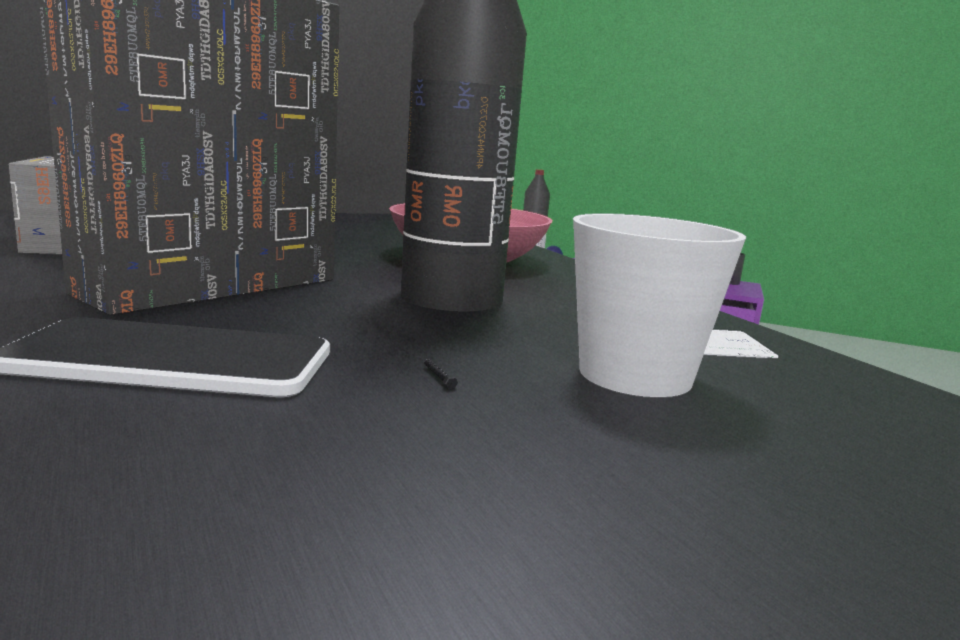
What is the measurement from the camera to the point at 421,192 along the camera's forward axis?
464 mm

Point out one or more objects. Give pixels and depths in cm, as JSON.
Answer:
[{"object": "cup", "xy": [648, 298], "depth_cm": 32.8}, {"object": "phone", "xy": [167, 356], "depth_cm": 32.9}]

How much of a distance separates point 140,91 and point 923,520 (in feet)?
1.416

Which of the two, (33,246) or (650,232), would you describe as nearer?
(650,232)

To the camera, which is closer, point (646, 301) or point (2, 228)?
point (646, 301)

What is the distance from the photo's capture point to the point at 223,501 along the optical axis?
22.8 centimetres

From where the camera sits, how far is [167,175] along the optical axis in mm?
415

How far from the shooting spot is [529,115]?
3790mm

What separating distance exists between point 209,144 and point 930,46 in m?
3.670

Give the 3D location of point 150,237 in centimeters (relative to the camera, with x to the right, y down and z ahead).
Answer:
(-19.8, -5.0, 41.6)

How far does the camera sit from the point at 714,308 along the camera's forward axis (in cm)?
34.1

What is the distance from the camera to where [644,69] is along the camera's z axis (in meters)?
3.546

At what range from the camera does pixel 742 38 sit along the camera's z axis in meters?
3.369

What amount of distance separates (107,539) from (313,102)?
0.354 meters

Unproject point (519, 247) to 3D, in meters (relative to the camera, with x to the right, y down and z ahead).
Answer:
(0.035, -0.064, 0.609)

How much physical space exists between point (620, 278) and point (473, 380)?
0.294 ft

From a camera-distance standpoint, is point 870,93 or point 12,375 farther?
point 870,93

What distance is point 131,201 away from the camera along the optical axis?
15.84 inches
